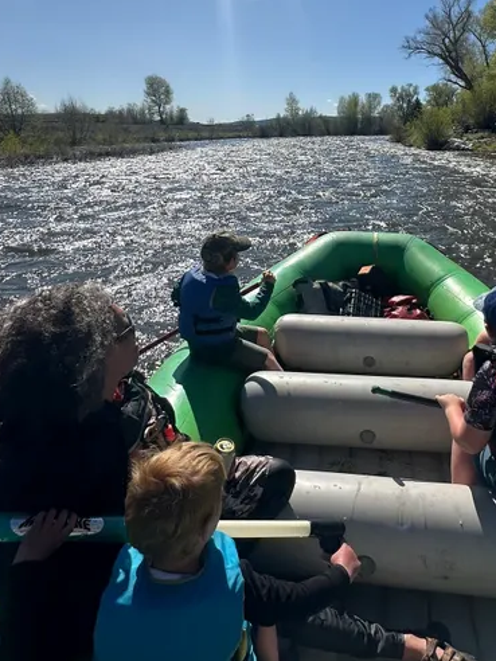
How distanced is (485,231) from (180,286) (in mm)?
8672

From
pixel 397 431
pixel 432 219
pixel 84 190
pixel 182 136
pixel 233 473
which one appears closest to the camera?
pixel 233 473

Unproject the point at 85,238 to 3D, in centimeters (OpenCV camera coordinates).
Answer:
(-322, -194, 1225)

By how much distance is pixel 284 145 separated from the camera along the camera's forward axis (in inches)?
1773

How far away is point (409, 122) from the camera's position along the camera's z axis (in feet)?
129

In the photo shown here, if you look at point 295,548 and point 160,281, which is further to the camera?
point 160,281

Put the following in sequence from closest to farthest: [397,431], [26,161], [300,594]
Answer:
1. [300,594]
2. [397,431]
3. [26,161]

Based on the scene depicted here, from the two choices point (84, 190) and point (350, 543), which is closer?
point (350, 543)

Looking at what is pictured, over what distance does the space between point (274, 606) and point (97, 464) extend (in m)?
0.71

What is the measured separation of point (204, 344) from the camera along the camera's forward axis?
152 inches

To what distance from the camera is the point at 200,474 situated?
1.52m

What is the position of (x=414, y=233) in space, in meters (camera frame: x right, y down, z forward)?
(3.25, -1.91, 11.09)

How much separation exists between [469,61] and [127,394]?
43179mm

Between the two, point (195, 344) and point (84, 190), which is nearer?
point (195, 344)

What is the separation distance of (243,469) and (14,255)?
9.57m

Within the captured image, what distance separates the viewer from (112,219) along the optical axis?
14.2 metres

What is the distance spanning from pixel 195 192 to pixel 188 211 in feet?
11.9

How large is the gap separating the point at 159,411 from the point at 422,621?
1.37 m

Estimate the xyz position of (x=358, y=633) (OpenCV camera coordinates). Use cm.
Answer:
(40, 103, 229)

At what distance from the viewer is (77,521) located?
5.93 ft

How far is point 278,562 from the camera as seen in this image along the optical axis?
2.39m

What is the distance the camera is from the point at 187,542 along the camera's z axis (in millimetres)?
1541

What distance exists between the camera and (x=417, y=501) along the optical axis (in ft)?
8.46
